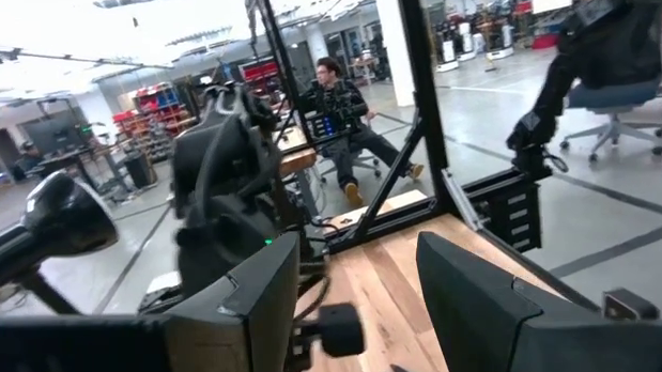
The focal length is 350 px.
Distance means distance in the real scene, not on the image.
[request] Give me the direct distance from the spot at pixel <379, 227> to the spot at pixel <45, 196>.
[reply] 0.62 m.
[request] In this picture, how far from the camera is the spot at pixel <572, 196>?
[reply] 2.35 m.
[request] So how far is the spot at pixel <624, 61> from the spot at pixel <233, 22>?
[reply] 4.70 m.
